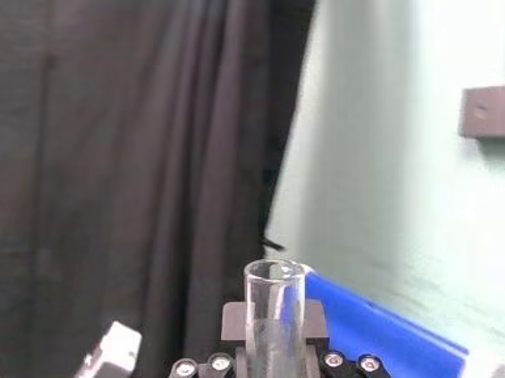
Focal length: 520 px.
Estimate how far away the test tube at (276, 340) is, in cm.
14.6
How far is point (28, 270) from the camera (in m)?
1.210
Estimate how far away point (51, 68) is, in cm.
122.2
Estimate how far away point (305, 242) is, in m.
1.390
